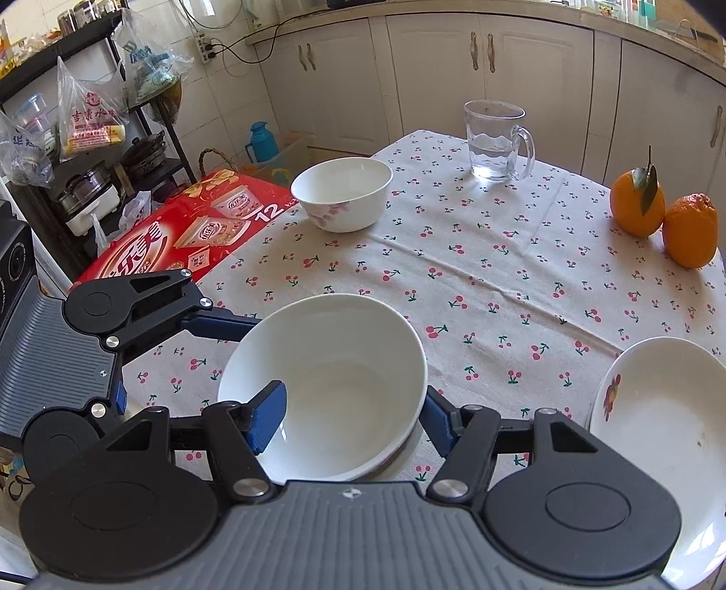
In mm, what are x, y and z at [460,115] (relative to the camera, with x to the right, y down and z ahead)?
(403, -725, 1054)

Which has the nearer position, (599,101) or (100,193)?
(599,101)

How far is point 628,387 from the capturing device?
17.7 centimetres

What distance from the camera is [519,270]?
296mm

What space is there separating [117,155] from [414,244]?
147.8 cm

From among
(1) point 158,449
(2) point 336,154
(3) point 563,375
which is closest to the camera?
(1) point 158,449

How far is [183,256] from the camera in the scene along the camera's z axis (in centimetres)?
46.3

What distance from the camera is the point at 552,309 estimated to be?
26.0 cm

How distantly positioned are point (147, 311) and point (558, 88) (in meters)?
1.168

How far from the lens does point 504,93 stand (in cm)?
87.3

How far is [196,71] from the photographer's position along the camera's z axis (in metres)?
1.215

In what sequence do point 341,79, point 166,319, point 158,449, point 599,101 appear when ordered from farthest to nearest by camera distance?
1. point 341,79
2. point 599,101
3. point 166,319
4. point 158,449

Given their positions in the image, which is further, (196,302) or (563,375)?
(563,375)

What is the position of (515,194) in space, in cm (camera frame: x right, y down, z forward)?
(20.8, -14.9, 37.5)

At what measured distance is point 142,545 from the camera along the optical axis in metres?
0.036

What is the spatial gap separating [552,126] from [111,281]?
3.946 feet

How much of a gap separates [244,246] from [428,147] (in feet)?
1.064

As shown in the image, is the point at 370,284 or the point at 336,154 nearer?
the point at 370,284

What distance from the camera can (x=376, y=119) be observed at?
1.314 m

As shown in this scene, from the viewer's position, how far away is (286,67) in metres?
1.361

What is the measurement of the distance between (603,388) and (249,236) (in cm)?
44.3

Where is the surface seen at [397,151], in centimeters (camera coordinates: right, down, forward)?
(7.3, -25.5, 49.2)

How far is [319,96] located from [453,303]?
154.9 cm
